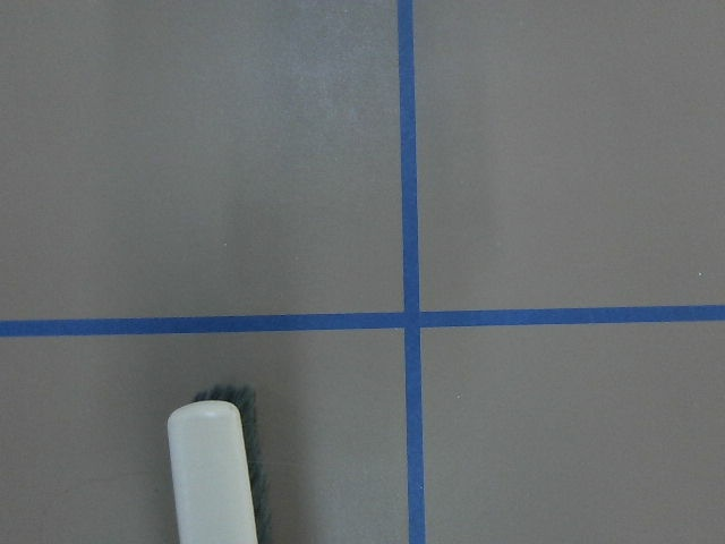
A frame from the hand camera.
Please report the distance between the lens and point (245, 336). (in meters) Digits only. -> 0.323
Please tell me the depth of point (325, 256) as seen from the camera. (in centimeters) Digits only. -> 32.6
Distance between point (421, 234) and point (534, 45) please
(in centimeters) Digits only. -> 14.1
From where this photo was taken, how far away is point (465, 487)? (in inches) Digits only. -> 12.7
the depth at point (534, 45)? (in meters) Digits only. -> 0.335
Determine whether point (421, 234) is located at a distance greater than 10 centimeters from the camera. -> Yes.
